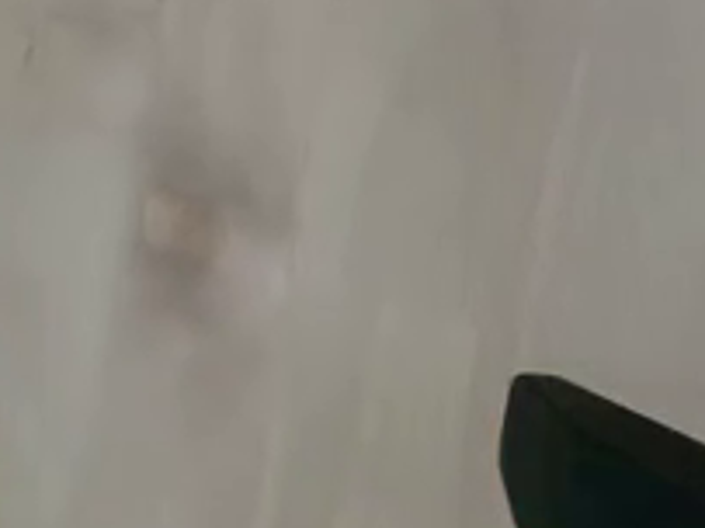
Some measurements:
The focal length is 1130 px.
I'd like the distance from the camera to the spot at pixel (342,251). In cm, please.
28.3 cm.
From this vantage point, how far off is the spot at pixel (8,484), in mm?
284 mm.
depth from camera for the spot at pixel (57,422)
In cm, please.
28.5 cm.
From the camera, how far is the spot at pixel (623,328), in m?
0.277 m.
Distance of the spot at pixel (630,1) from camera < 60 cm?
Yes.
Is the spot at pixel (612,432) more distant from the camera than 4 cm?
Yes.
